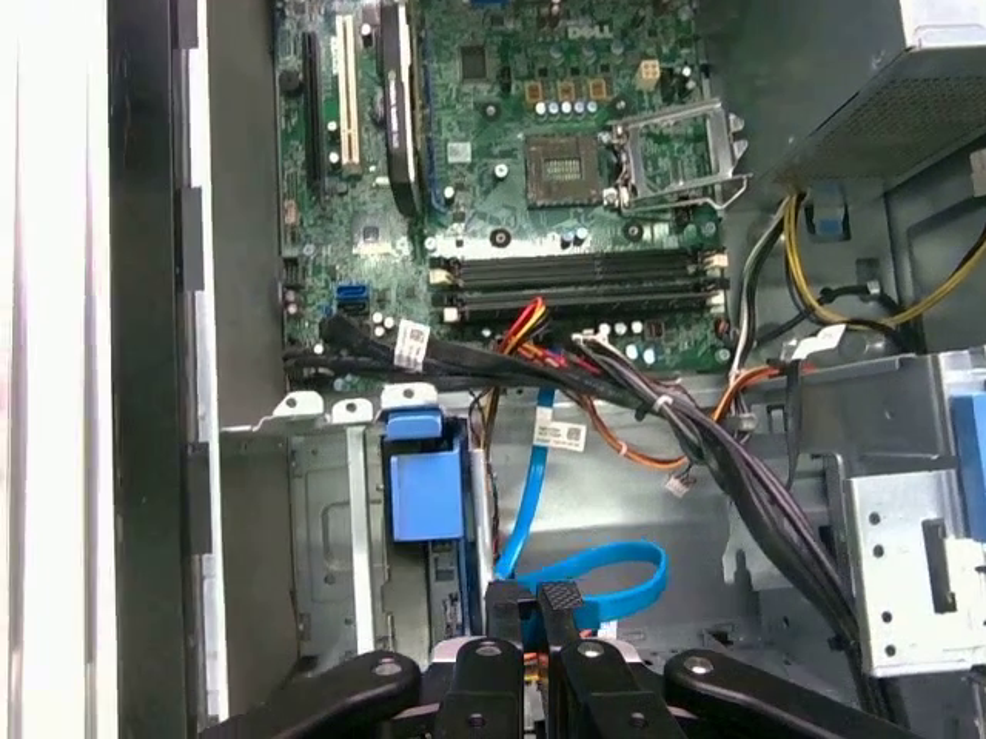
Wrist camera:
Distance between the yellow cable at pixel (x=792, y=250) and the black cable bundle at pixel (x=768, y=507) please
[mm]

157

